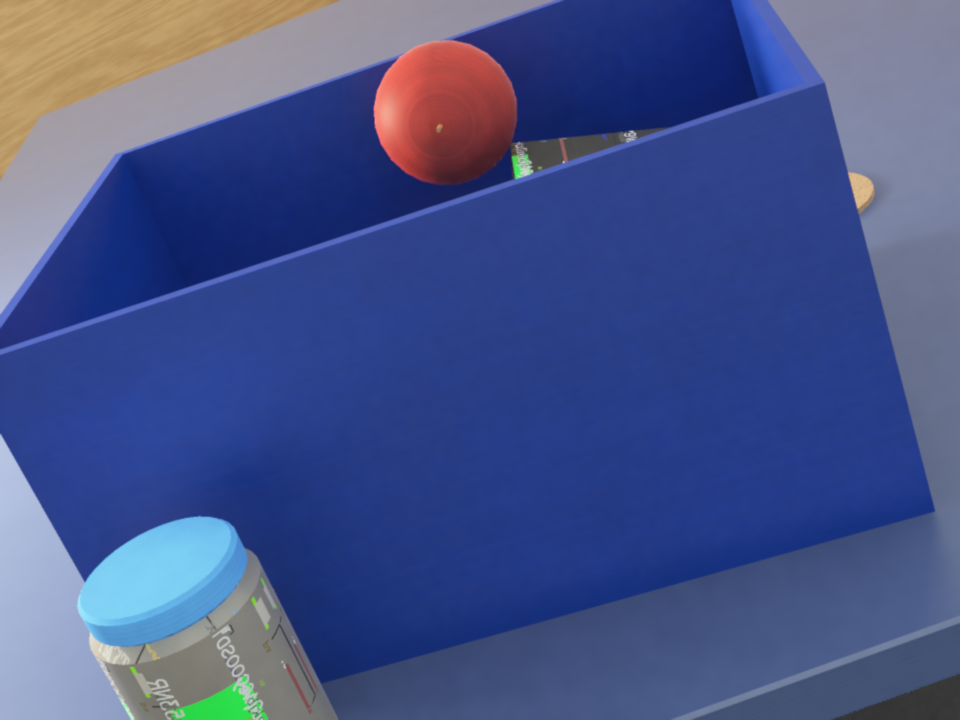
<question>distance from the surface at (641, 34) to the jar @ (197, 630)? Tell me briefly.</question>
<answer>Somewhere around 47.2 cm.</answer>
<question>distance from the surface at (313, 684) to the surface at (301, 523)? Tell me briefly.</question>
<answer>Somewhere around 8.2 cm.</answer>
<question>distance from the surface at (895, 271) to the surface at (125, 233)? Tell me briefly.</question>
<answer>Somewhere around 47.4 cm.</answer>
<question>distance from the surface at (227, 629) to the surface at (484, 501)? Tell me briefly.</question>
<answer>Somewhere around 14.5 cm.</answer>
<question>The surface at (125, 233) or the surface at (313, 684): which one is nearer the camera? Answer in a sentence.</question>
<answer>The surface at (313, 684) is the nearer one.</answer>
